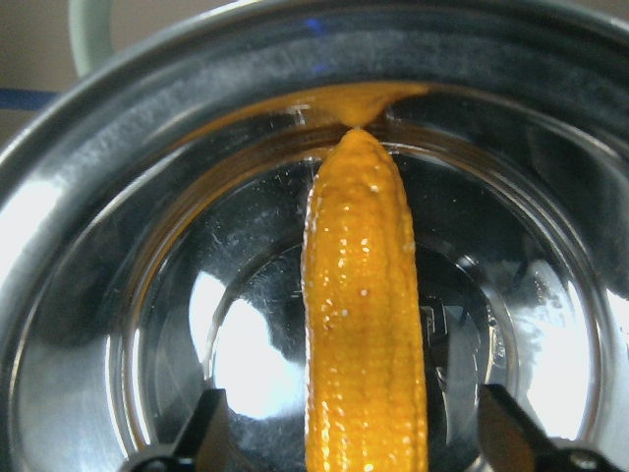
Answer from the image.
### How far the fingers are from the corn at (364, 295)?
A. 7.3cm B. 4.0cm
B

